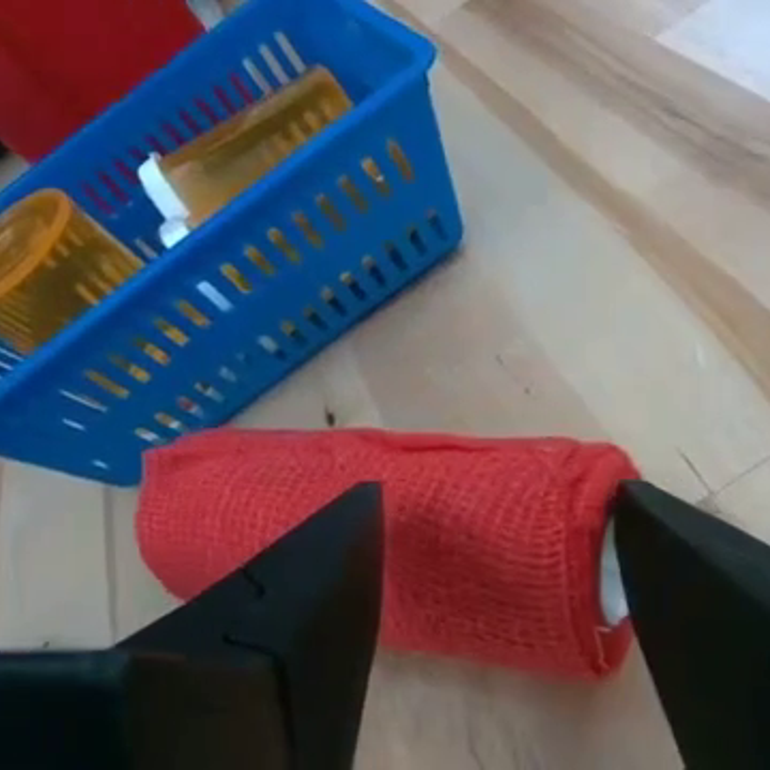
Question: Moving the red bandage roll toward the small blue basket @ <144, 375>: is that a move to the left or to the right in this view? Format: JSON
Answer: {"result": "left"}

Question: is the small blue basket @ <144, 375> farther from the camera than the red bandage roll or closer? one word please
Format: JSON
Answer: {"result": "farther"}

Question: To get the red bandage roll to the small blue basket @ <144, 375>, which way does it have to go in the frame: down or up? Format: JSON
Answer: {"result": "up"}

